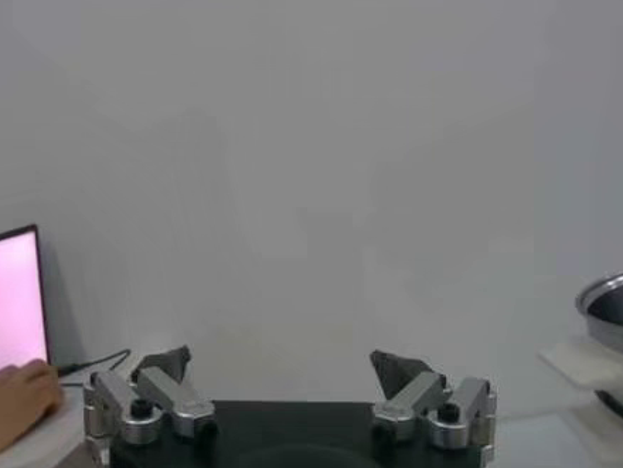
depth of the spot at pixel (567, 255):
0.658 meters
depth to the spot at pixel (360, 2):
0.659 meters
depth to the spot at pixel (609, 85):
0.638 meters
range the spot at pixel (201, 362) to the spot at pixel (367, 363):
0.256 meters
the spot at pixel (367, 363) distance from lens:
0.693 meters
